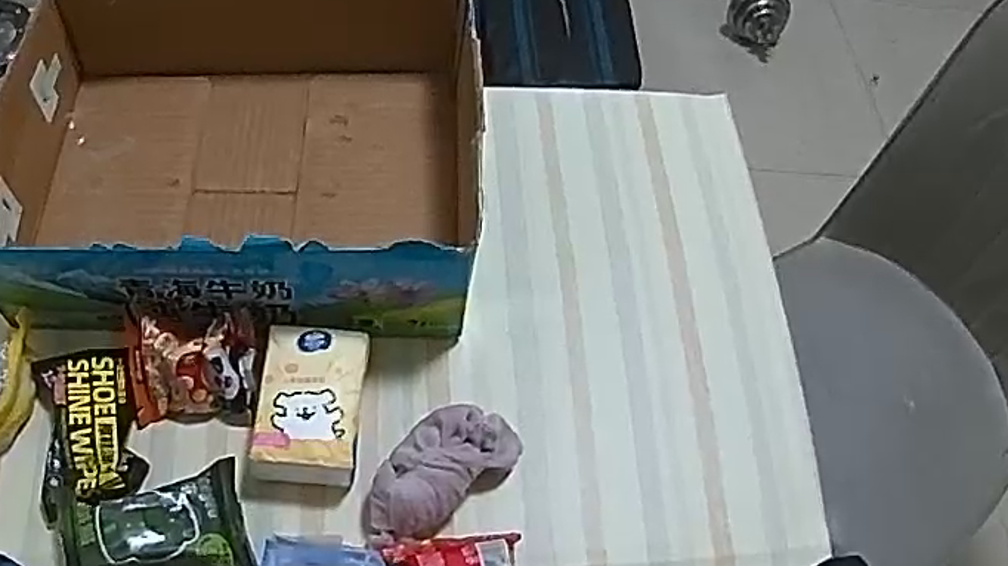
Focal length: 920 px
### Which way should the camera pan to bring the black shoe-wipe pack near 90,438 to the centre of the view, left or right?
(1) right
(2) left
(2)

### If you crop this photo a little at a time from the top edge, which of the black shoe-wipe pack near 90,438 or the green pack near 154,534 gets cut off first?
(1) the black shoe-wipe pack
(2) the green pack
(1)

### From the camera's view, can you rule out the cream tissue pack near 309,430 being to the left of the black shoe-wipe pack near 90,438?
(1) no
(2) yes
(2)

